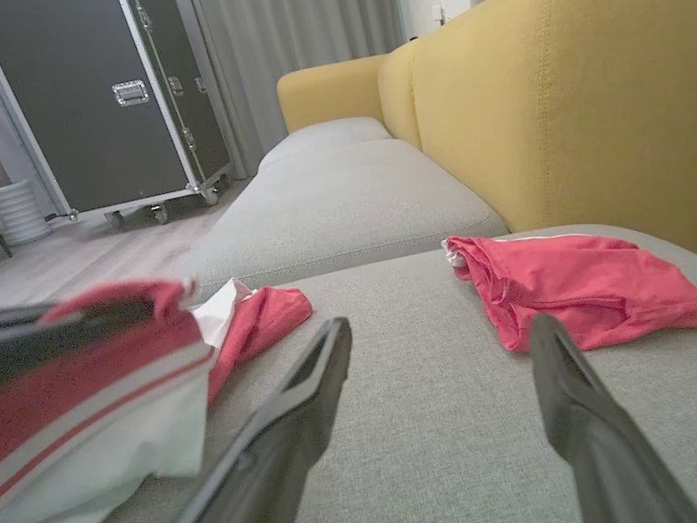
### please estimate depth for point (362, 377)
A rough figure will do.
311 millimeters

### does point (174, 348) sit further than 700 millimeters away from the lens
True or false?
false

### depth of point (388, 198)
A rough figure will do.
835 millimeters

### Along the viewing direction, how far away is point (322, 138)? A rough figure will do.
2082 millimeters

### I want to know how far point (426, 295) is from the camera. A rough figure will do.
403 millimeters

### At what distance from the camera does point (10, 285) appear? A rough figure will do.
2359 millimeters

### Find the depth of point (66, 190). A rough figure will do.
2741 millimeters

